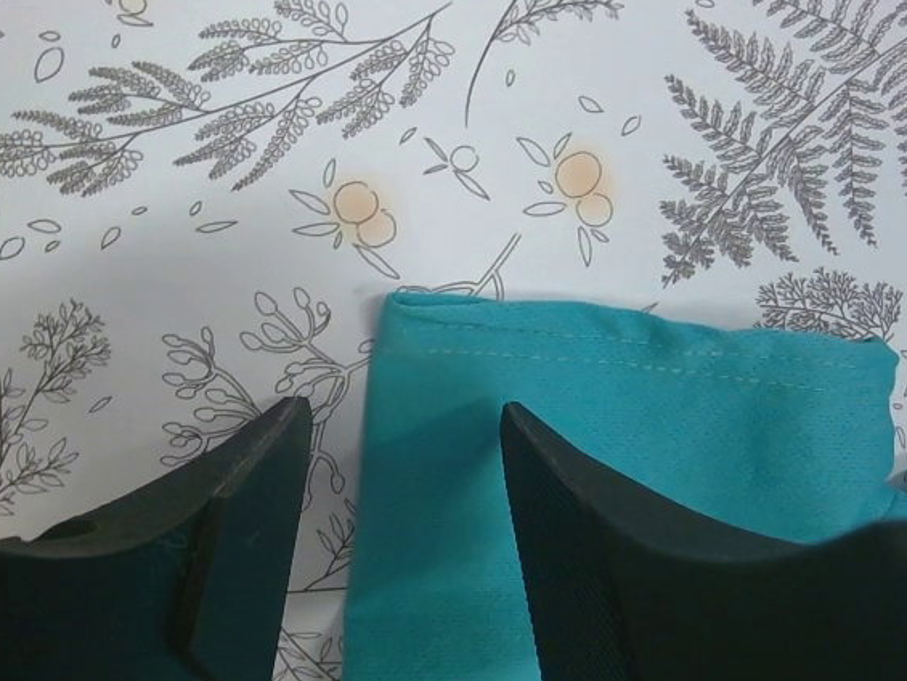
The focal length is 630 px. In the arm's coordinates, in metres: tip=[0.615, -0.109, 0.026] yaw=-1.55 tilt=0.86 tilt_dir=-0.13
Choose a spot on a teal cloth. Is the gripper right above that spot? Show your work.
Teal cloth: pixel (760, 426)
Going straight down, the gripper lands at: (396, 409)
Offset right in the image ≈ 0.092 m
Offset up in the image ≈ -0.004 m
Image right, in the arm's axes = (cos(yaw), sin(yaw)) = (cos(-1.55), sin(-1.55)) = (0.021, -1.000)
Image up, in the arm's axes = (-sin(yaw), cos(yaw)) = (1.000, 0.021)
Move = offset right × image right + offset up × image up = 0.092 × (0.021, -1.000) + (-0.004) × (1.000, 0.021) = (-0.002, -0.092) m
Goal = tip + move = (0.615, -0.109) + (-0.002, -0.092) = (0.613, -0.201) m
Distance to move = √((-0.002)² + (-0.092)²) = 0.092 m
Lined up (within 0.02 m)? 0.092 ≥ 0.02, so no
